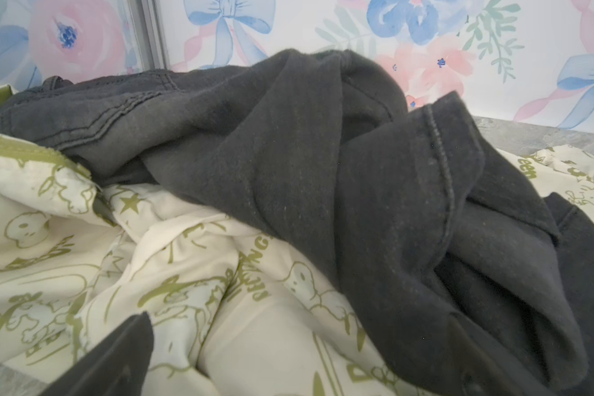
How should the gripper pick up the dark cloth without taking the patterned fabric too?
Pinch a raised fold, then lift slowly.
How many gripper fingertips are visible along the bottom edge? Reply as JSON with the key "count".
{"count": 2}
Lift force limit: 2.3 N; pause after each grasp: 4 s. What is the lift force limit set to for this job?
2.3 N
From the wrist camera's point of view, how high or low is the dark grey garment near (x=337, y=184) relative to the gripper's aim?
up 1.9 centimeters
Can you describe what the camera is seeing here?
A crumpled dark grey garment with visible stitched seams lies on top of a rumpled cream fabric printed with olive-green cartoon figures and lettering. Behind them are white panels decorated with pastel flowers and ribbons. Two dark gripper tips show at the bottom of the view.
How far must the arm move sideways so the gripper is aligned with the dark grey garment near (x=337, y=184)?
right 1.9 centimeters
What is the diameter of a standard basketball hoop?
About 46 cm (18 inches)
